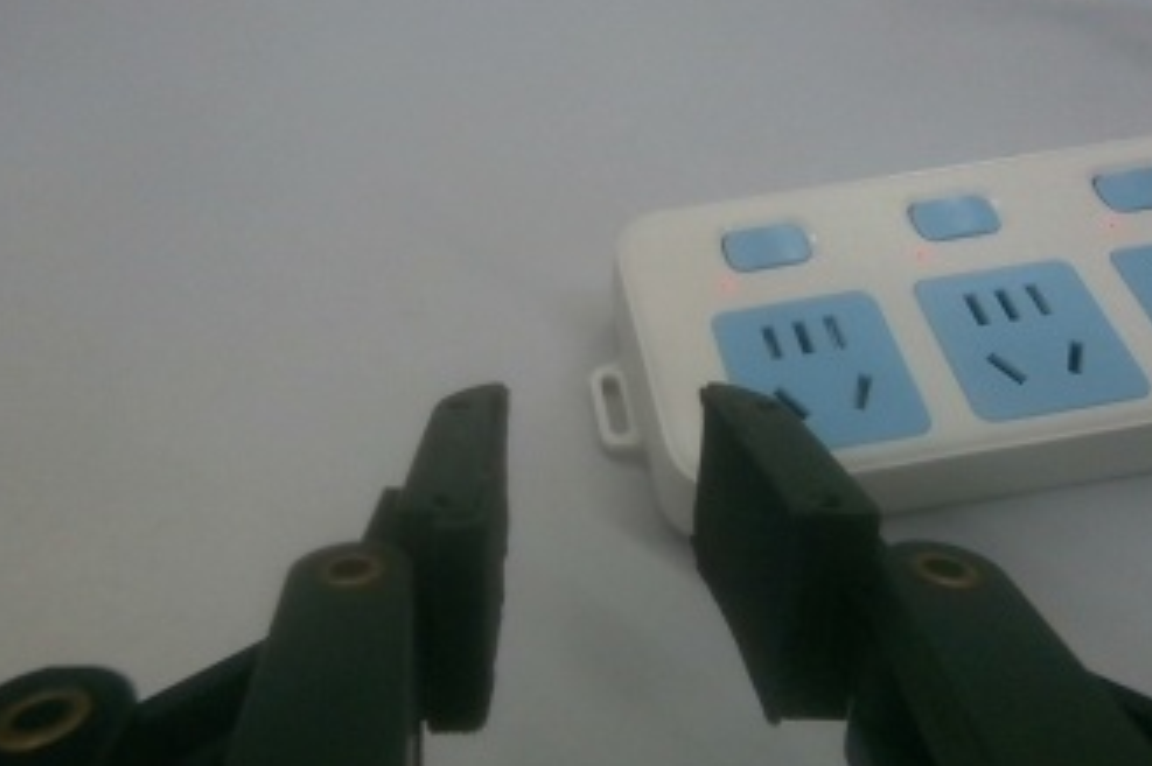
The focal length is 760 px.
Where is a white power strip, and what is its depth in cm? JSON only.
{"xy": [1006, 316], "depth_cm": 15.1}
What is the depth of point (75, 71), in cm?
26.5
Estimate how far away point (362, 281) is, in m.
0.207
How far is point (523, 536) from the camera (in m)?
0.167
